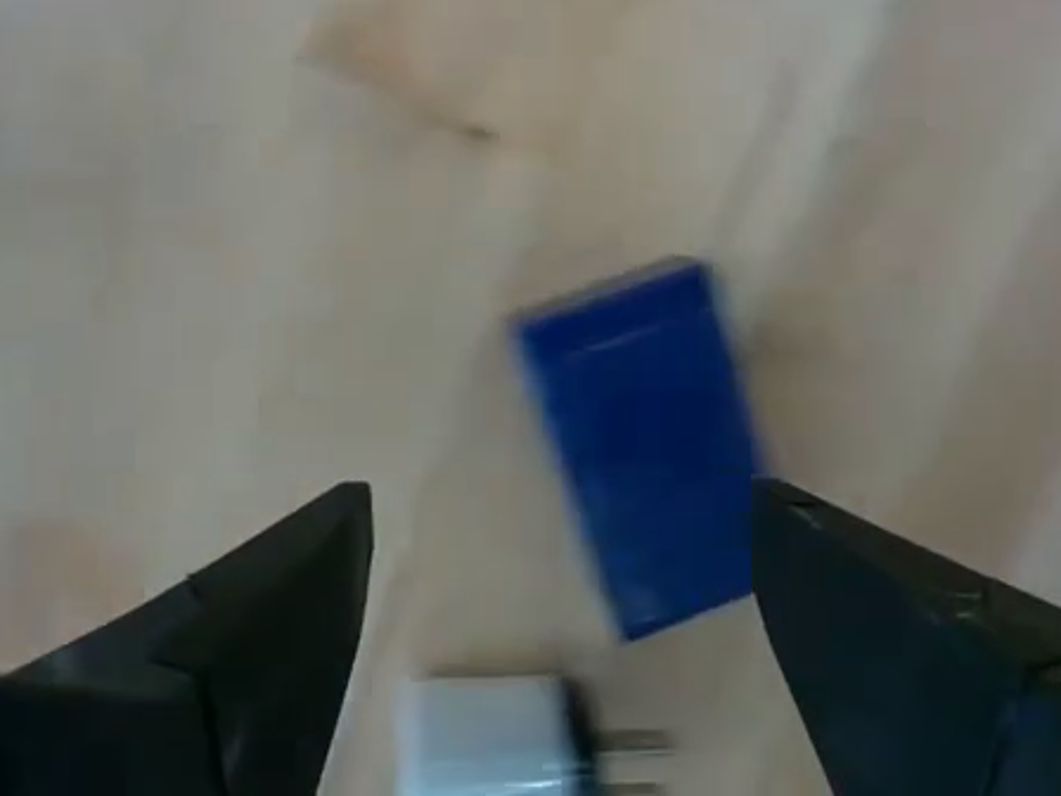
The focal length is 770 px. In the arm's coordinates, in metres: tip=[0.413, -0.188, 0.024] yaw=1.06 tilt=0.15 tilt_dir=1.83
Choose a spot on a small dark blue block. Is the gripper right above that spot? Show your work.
Small dark blue block: at (640, 444)
Where the gripper would land: (527, 436)
Offset right in the picture ≈ 0.017 m
Offset up in the picture ≈ 0.003 m
Picture right, in the arm's axes = (cos(yaw), sin(yaw)) = (cos(1.06), sin(1.06)) = (0.489, 0.872)
Picture up, in the arm's axes = (-sin(yaw), cos(yaw)) = (-0.872, 0.489)
Move = offset right * picture right + offset up * picture up = 0.017 * (0.489, 0.872) + 0.003 * (-0.872, 0.489) = (0.006, 0.016) m
Goal = tip + move = (0.413, -0.188) + (0.006, 0.016) = (0.419, -0.172) m
Length of the move = sqrt(0.006^2 + 0.016^2) = 0.017 m
Lined up (within 0.02 m)? 0.017 < 0.02, so yes
